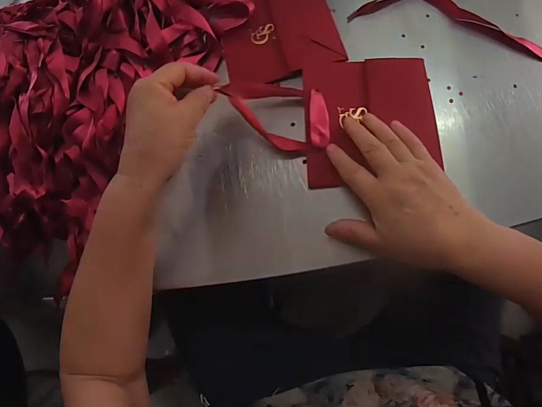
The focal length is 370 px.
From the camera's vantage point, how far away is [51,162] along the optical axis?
0.397m

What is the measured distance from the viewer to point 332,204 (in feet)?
1.205

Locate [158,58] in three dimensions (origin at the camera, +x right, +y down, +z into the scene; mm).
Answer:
(-144, -174, 423)

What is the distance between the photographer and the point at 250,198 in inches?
15.32

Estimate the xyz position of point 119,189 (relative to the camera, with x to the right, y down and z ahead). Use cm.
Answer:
(-12.8, -1.0, 29.6)

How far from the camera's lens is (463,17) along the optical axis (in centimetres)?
37.0

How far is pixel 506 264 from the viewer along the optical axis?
0.269m

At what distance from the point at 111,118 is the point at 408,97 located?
0.334m

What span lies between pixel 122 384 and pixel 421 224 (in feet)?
1.025

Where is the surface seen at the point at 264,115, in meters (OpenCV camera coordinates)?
(-0.008, -0.095, 0.399)

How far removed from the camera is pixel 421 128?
0.361 meters

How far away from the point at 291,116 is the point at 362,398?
31.3 cm

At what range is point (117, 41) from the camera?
414mm

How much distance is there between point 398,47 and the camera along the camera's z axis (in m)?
0.385

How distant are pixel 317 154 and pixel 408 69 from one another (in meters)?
0.145

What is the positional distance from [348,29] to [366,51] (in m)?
0.041

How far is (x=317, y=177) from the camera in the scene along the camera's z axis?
371 mm
